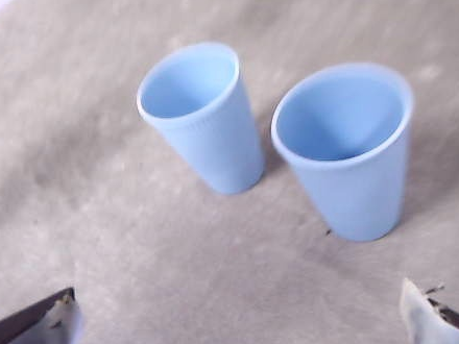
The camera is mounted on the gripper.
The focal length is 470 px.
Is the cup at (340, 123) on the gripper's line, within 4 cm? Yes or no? no
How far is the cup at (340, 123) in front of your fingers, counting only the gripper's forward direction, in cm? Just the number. 21.2
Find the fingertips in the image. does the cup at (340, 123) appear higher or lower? higher
